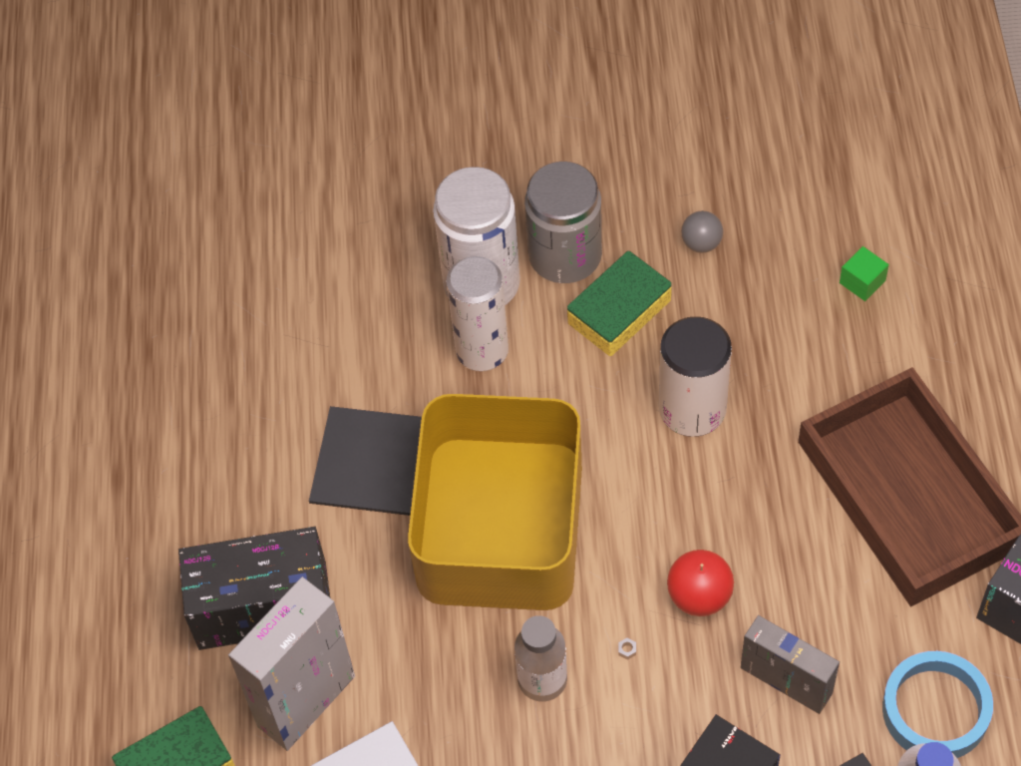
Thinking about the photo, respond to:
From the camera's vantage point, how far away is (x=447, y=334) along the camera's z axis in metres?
2.146

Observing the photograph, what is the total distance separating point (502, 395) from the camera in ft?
6.916

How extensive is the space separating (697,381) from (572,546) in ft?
0.632

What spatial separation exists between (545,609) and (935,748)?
1.292ft

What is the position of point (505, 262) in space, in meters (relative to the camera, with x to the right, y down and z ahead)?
(-0.005, -0.118, 2.092)

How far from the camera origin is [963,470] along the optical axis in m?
2.031

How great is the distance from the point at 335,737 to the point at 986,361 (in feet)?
2.404

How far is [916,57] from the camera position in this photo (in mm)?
2295

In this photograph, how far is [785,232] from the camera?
2189 millimetres

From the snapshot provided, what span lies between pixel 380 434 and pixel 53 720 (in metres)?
0.410

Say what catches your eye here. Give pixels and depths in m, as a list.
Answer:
- can [478, 313]: 2.025 m
- box [789, 664]: 1.878 m

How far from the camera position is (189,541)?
2043 millimetres

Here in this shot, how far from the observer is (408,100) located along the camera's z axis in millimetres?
2297

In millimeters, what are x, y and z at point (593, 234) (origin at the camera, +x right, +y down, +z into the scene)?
(82, -146, 2113)

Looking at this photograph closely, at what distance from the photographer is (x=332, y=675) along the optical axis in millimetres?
1916

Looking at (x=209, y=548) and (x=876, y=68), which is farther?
(x=876, y=68)

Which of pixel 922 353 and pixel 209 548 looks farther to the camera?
pixel 922 353
